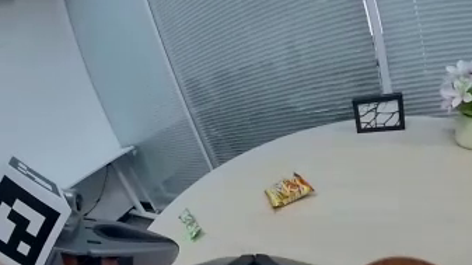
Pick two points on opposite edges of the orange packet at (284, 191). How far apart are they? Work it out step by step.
Physical span ≈ 9.0 cm
Endpoints: (267, 199), (306, 182)
Apparent span = √((306 - 267)² + (199 - 182)²) = 43 px
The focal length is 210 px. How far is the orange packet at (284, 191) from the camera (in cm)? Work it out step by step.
Distance from the camera = focal length × physical span / apparent span = 210 × 9.0 / 43 = 44.0 cm
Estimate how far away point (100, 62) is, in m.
1.43
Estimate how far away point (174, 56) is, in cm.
112.6
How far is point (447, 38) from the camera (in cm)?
57.4
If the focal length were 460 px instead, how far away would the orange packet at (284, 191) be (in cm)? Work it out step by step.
Distance from the camera = focal length × physical span / apparent span = 460 × 9.0 / 43 = 96.3 cm
